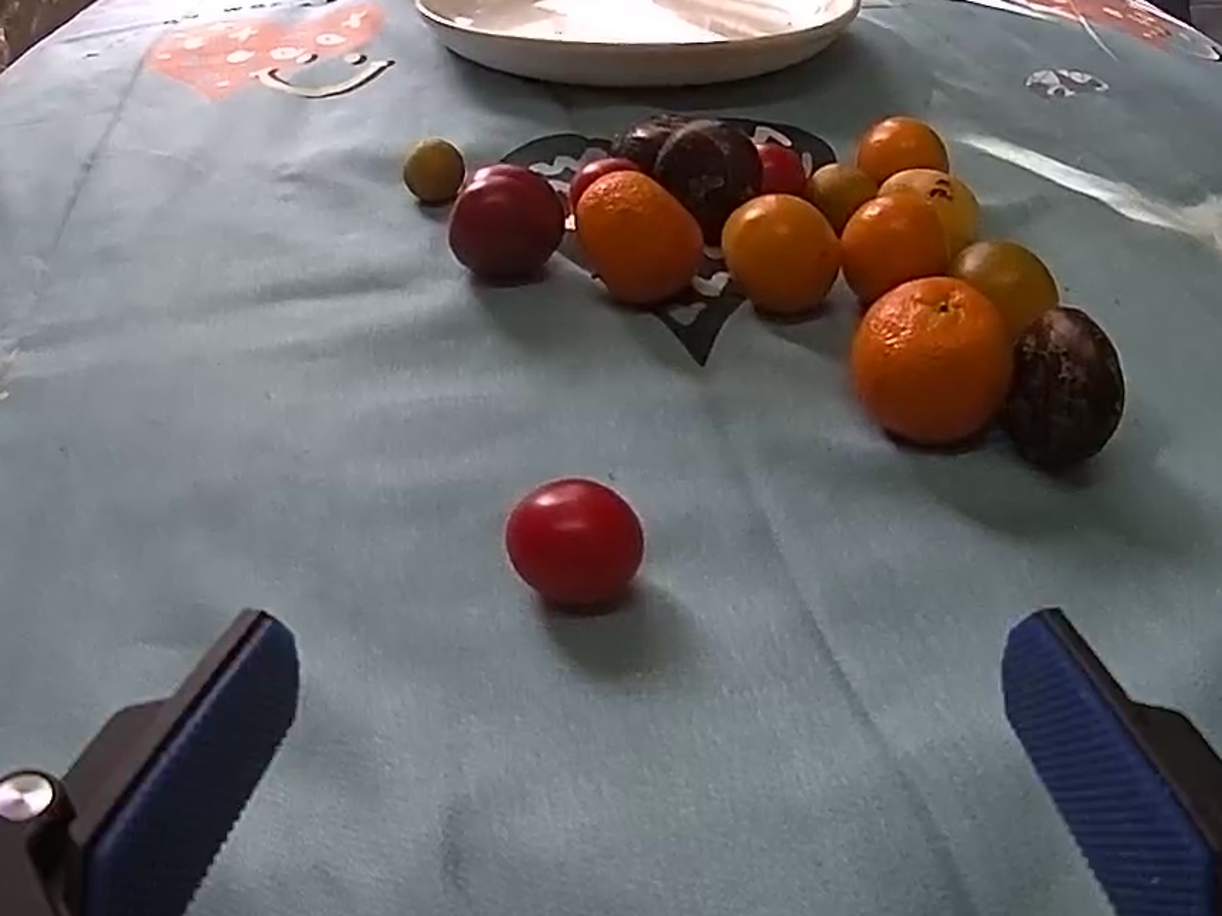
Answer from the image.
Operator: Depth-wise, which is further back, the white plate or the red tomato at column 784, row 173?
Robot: The white plate.
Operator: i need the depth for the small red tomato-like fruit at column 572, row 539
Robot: 186 mm.
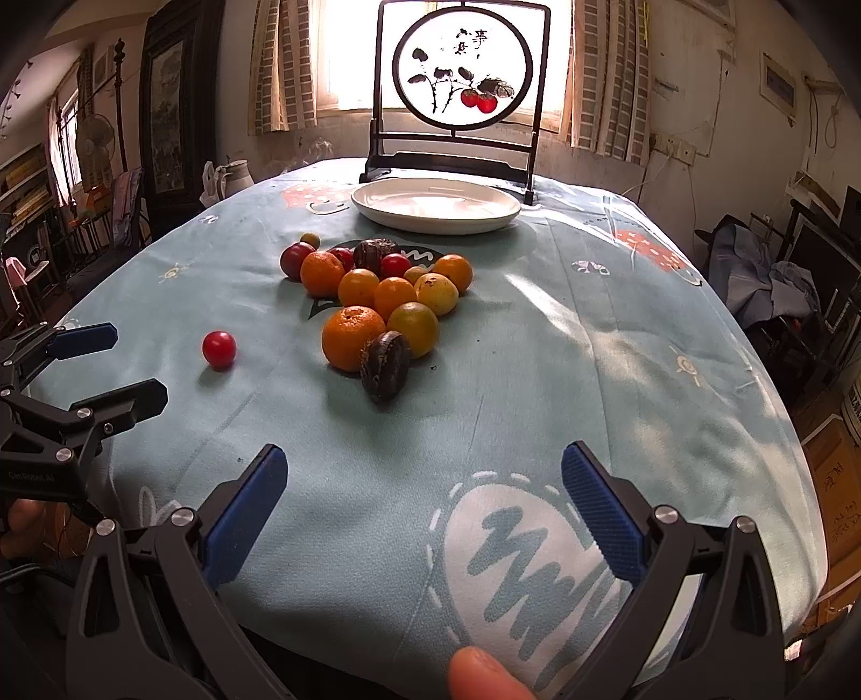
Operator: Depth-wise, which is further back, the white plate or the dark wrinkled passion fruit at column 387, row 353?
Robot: The white plate.
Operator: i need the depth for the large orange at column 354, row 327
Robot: 211 mm.
